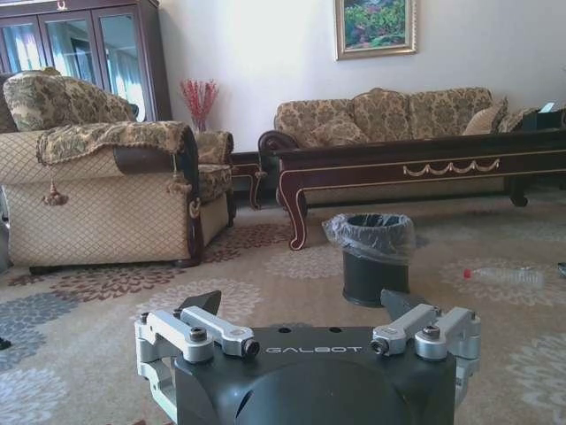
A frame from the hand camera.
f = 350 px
Tell me the distance from the camera to the spot at column 277, row 51. Answer: 3.56 metres
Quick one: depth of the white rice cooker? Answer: No white rice cooker visible
Where in the image can you see a bottle? Answer: column 504, row 275
Tell me how far into the scene the spot at column 373, row 30 sits, measured from the camera. Answer: 3.47 metres
